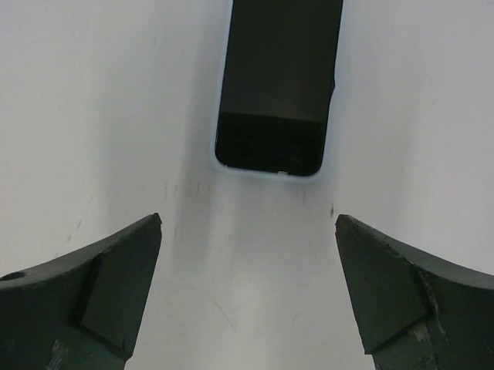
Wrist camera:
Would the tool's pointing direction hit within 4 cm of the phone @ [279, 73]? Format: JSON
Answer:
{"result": true}
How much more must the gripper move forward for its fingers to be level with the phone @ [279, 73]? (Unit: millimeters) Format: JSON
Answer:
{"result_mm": 100}
